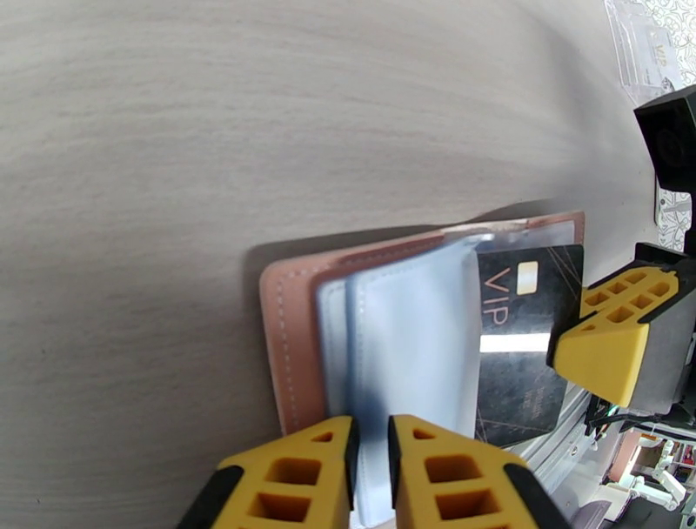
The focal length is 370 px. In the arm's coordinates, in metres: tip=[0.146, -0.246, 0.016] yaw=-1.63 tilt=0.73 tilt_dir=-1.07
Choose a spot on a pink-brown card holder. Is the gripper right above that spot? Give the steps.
Pink-brown card holder: at (291, 323)
Where the gripper would land: (367, 434)
Error right in the picture ~ -0.019 m
Error up in the picture ~ 0.035 m
Picture right, in the arm's axes = (cos(yaw), sin(yaw)) = (cos(-1.63), sin(-1.63)) = (-0.059, -0.998)
Picture up, in the arm's axes = (-sin(yaw), cos(yaw)) = (0.998, -0.059)
Move = error right * picture right + error up * picture up = -0.019 * (-0.059, -0.998) + 0.035 * (0.998, -0.059) = (0.036, 0.017) m
New position = tip + move = (0.146, -0.246) + (0.036, 0.017) = (0.182, -0.229) m
Distance to move = sqrt(0.036**2 + 0.017**2) = 0.040 m
Lined up (within 0.02 m)? 0.040 >= 0.02, so no
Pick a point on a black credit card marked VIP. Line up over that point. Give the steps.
Black credit card marked VIP: at (522, 349)
Where the gripper would land: (367, 434)
Error right in the picture ~ 0.062 m
Error up in the picture ~ 0.012 m
Picture right, in the arm's axes = (cos(yaw), sin(yaw)) = (cos(-1.63), sin(-1.63)) = (-0.059, -0.998)
Picture up, in the arm's axes = (-sin(yaw), cos(yaw)) = (0.998, -0.059)
Move = error right * picture right + error up * picture up = 0.062 * (-0.059, -0.998) + 0.012 * (0.998, -0.059) = (0.008, -0.063) m
New position = tip + move = (0.146, -0.246) + (0.008, -0.063) = (0.154, -0.309) m
Distance to move = sqrt(0.008**2 + (-0.063)**2) = 0.064 m
Already lined up (within 0.02 m)? 0.064 >= 0.02, so no
